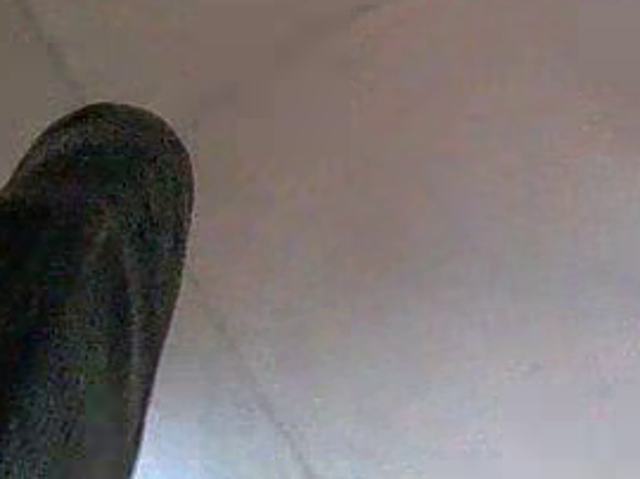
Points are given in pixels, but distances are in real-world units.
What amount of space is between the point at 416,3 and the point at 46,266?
574 mm

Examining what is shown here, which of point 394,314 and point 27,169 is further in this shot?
point 394,314

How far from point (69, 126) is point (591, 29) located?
1.808 feet

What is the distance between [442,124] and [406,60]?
0.161 ft

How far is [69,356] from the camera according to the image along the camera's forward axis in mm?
74

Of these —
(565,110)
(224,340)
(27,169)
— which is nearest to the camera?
(27,169)

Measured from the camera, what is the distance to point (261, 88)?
0.665m

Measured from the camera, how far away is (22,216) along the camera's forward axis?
0.079m

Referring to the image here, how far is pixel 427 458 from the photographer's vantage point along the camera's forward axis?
70.2 cm

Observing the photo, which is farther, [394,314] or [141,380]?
[394,314]

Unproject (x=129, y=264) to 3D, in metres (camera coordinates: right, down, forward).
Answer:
(-0.016, 0.002, 0.086)

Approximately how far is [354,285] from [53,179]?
601 millimetres

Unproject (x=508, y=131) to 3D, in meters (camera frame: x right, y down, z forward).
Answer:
(0.125, -0.072, 0.626)

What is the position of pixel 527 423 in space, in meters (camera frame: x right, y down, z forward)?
(0.144, 0.126, 0.674)

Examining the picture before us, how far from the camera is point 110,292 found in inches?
3.23

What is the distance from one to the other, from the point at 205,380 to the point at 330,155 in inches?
7.73

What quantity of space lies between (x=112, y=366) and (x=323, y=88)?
58.2 cm

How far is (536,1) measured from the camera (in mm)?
599

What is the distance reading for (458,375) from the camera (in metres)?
0.679

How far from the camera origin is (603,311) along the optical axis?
0.639 meters

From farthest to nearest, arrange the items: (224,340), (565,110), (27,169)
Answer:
(224,340) > (565,110) > (27,169)

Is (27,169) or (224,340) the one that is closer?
(27,169)

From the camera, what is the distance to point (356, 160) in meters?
0.659
